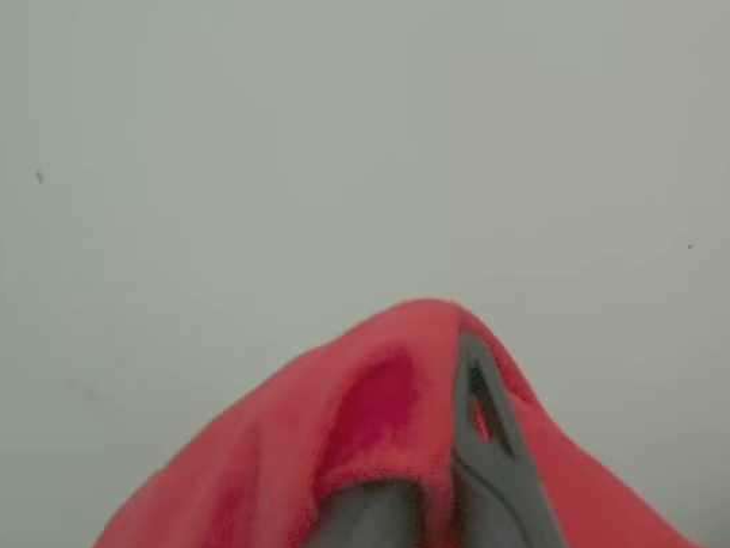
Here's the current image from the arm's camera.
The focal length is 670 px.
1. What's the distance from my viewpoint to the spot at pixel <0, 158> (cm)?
45.3 centimetres, roughly.
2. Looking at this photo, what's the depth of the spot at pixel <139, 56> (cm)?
45.2 centimetres, roughly.
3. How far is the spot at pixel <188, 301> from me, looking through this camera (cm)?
Close to 49.7 centimetres.
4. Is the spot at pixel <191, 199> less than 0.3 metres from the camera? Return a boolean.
false
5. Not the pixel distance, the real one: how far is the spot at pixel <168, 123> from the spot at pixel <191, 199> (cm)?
5.2 centimetres or so.
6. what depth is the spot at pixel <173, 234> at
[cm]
48.4 centimetres from the camera.
